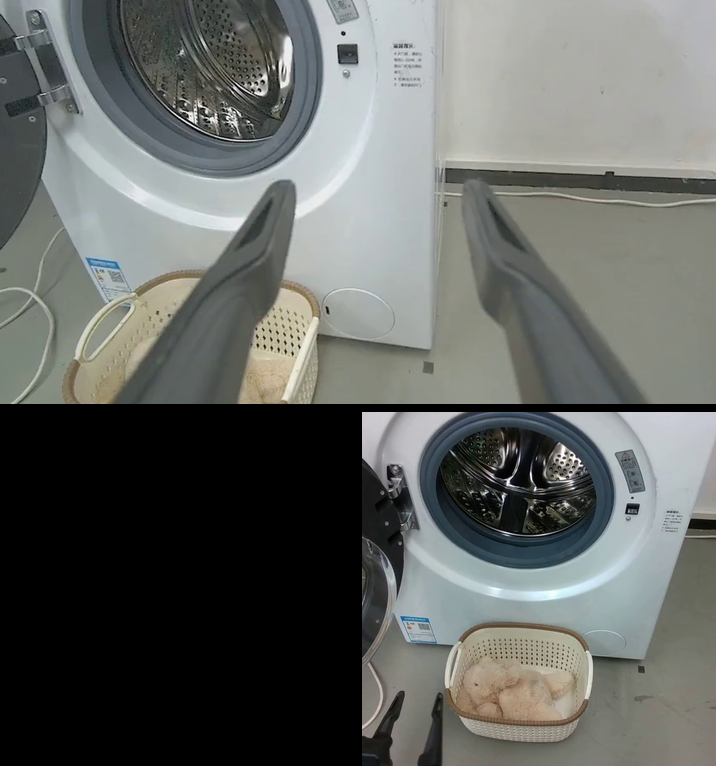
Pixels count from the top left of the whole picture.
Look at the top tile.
Pixel x=151, y=145 appears at a camera distance of 587 millimeters.
Checking pixel x=501, y=17 against pixel x=69, y=92, the farther from the camera turns out to be pixel x=501, y=17.
The additional distance from the camera to pixel x=614, y=180, beyond pixel x=89, y=378, is 439 millimeters.
